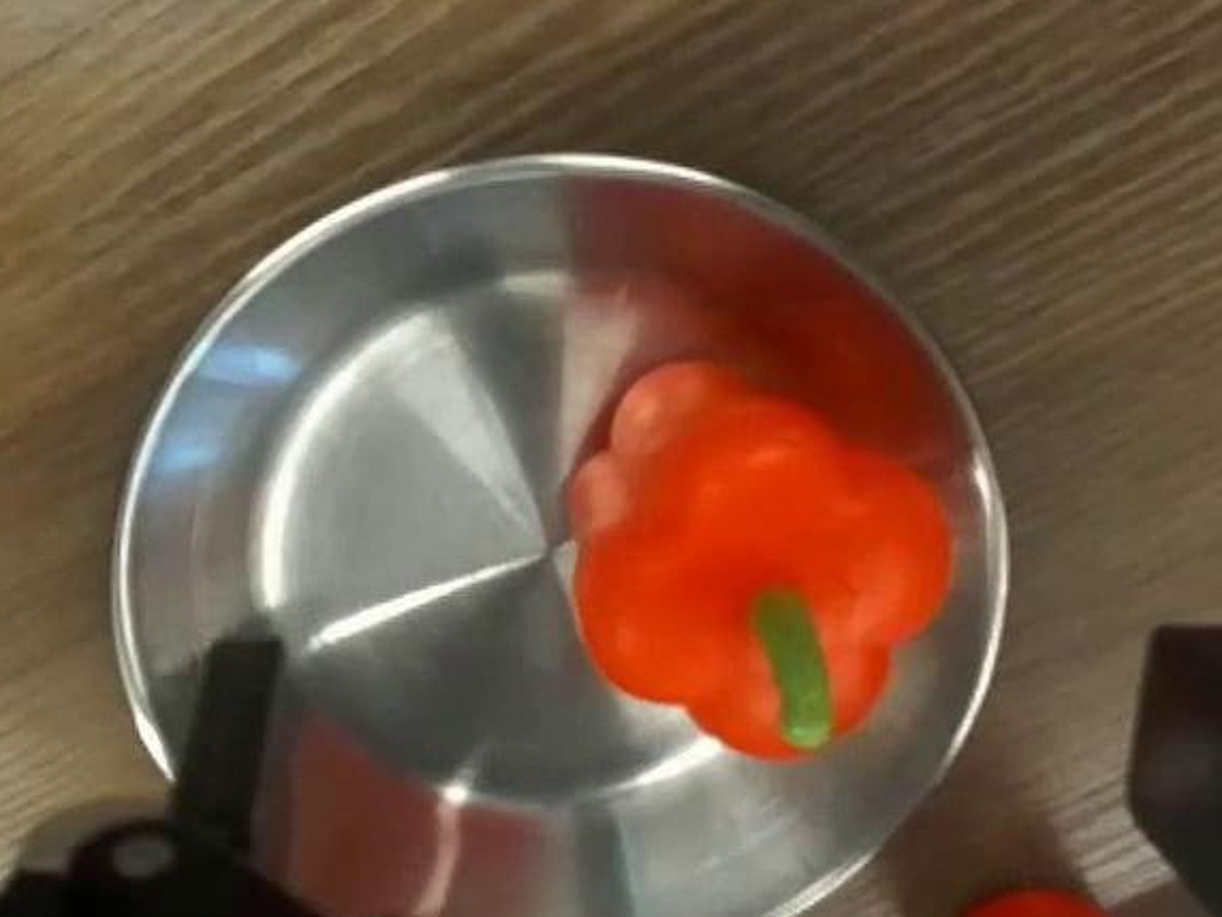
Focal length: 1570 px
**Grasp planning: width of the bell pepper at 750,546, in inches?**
~1.7 in

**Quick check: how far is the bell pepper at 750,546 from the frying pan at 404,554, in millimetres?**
~79 mm

